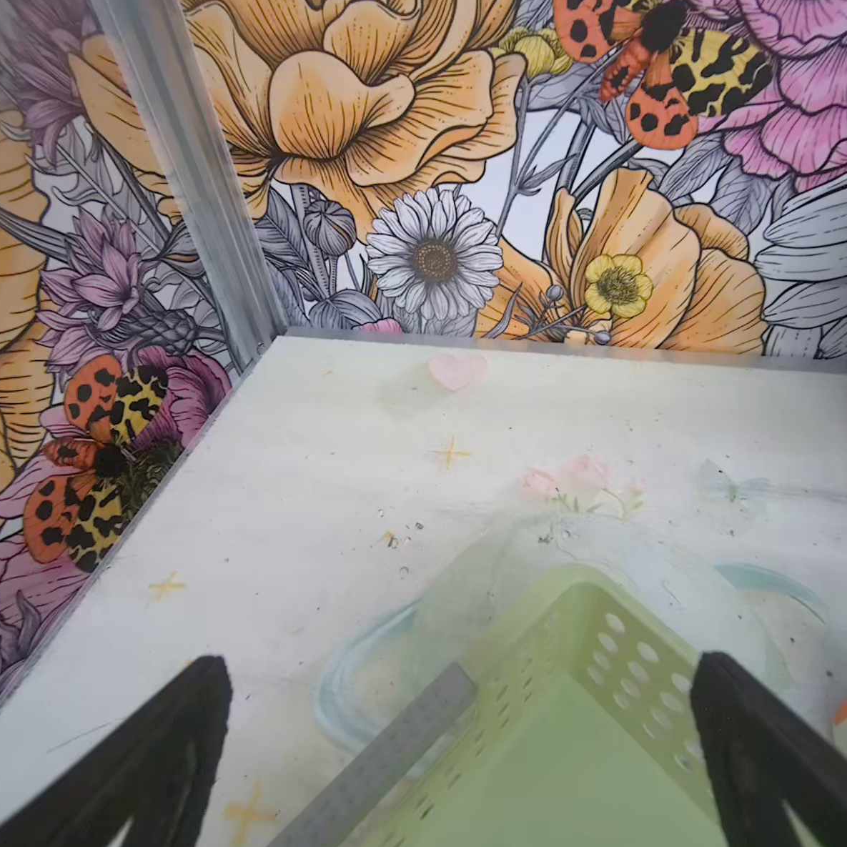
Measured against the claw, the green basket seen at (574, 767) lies right.
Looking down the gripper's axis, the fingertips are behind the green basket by 6.4 centimeters.
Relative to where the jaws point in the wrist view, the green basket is 14.3 centimeters down.
